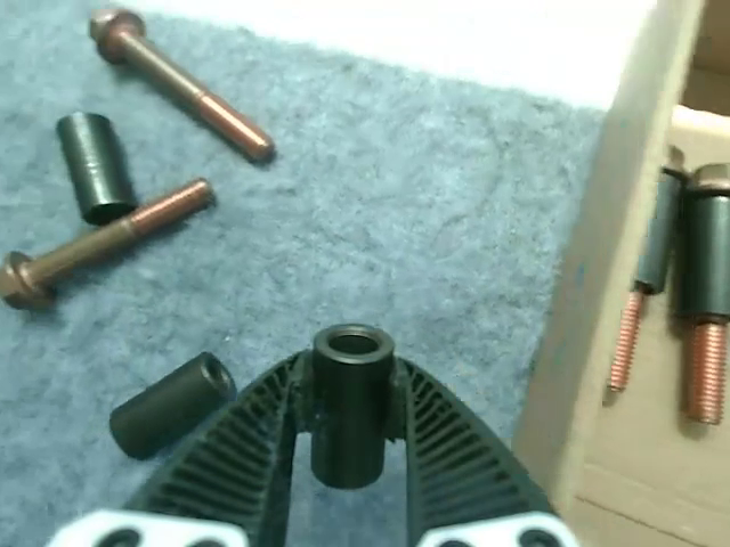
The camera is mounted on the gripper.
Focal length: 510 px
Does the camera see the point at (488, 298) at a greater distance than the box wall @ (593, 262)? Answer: yes
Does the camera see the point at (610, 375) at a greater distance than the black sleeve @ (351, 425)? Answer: yes
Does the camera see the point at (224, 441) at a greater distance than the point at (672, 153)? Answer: no
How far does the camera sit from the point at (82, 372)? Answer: approximately 170 mm
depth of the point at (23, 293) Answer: approximately 162 mm
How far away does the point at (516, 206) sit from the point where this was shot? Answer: approximately 173 mm
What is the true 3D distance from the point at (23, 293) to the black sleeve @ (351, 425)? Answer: approximately 118 mm
